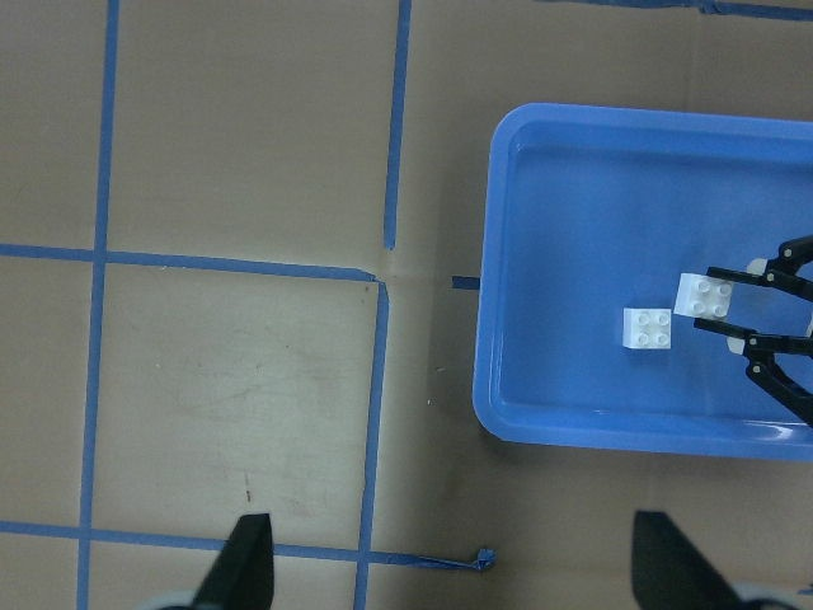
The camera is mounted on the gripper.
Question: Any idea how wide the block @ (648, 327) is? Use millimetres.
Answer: Approx. 36 millimetres

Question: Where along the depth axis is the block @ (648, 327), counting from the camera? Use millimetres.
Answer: Approx. 473 millimetres

